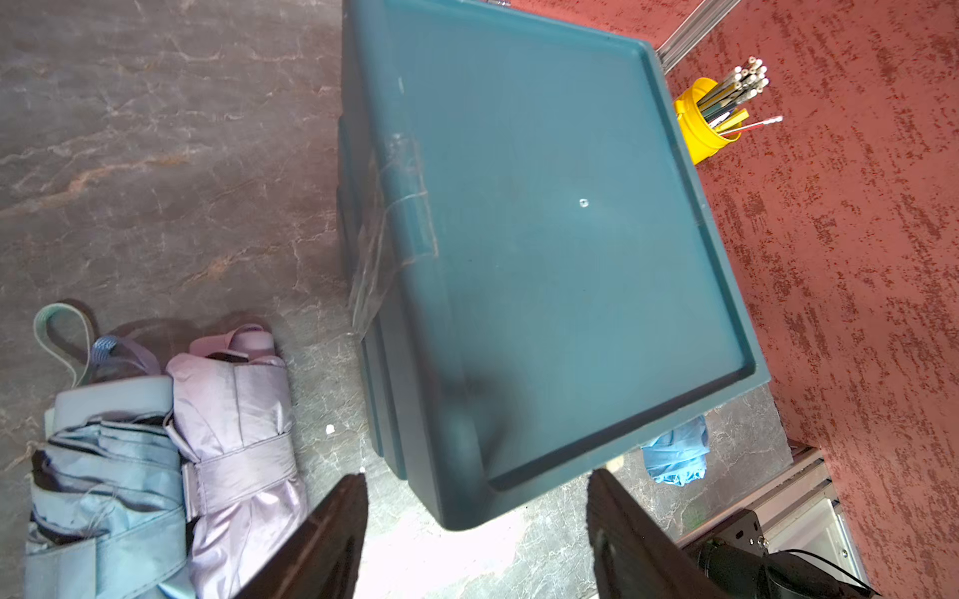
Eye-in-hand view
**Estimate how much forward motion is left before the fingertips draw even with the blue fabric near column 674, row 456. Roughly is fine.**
17 centimetres

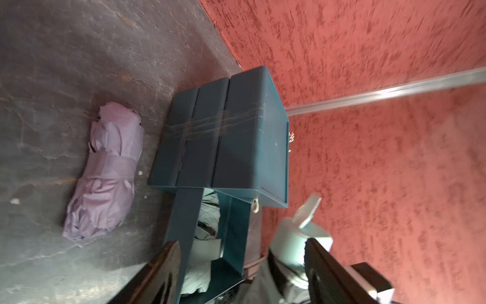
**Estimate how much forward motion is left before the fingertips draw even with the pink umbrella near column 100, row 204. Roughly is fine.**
9 centimetres

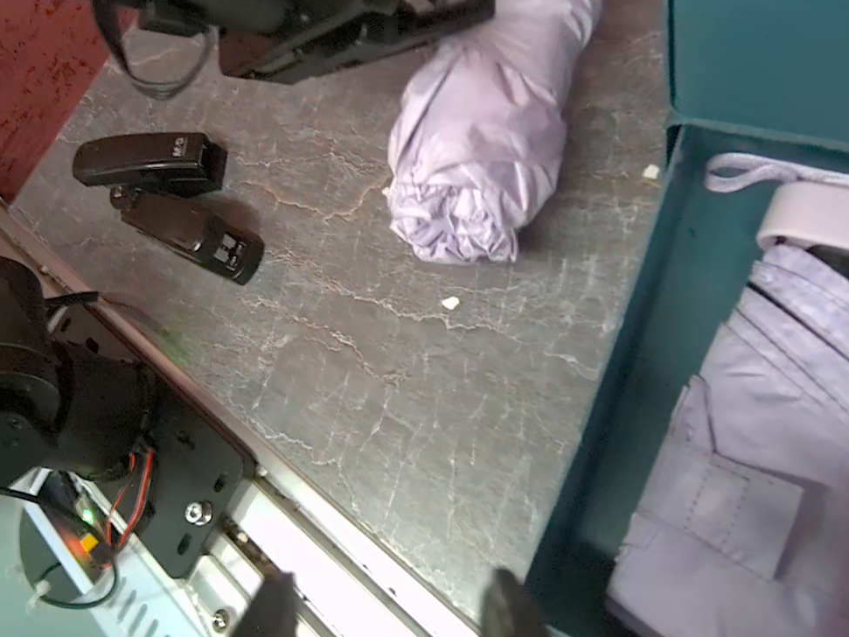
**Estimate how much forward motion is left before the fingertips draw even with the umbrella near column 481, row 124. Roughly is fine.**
18 centimetres

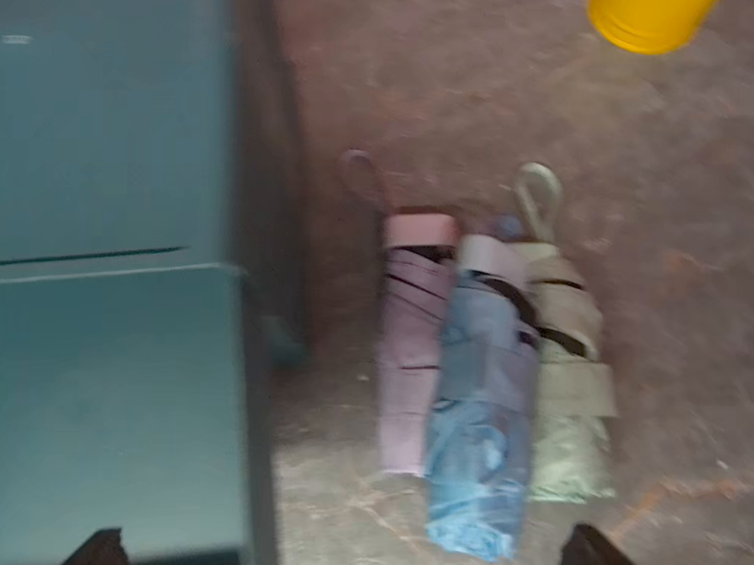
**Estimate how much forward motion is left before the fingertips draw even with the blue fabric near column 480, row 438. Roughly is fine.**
15 centimetres

